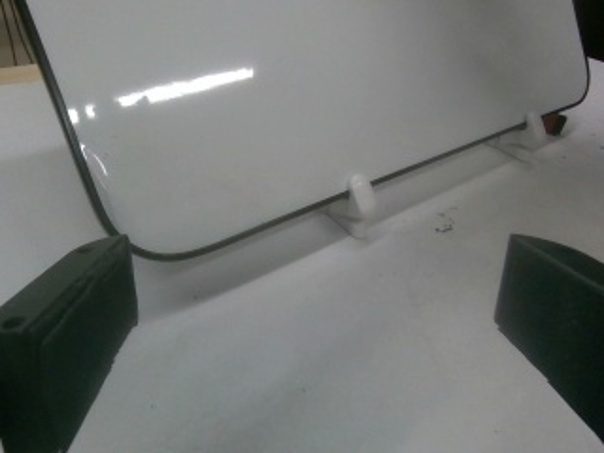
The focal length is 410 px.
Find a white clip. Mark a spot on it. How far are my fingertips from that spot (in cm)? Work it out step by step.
Where the fingertips would meet: pixel (308, 253), depth ≈ 11.4 cm
White clip: pixel (350, 212), depth ≈ 22.3 cm
Ahead = object depth - fingertip depth = 22.3 - 11.4 = 10.9 cm
Right of the fingertips ≈ 3.2 cm
Down from the fingertips ≈ -1.5 cm
Distance = √(ahead² + right² + down²) = √(10.9² + 3.2² + (-1.5)²) = 11.5 cm
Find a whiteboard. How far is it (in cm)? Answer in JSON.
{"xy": [236, 100], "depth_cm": 18.8}
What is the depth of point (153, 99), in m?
0.172
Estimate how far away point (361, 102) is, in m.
0.221
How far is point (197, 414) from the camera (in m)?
0.155
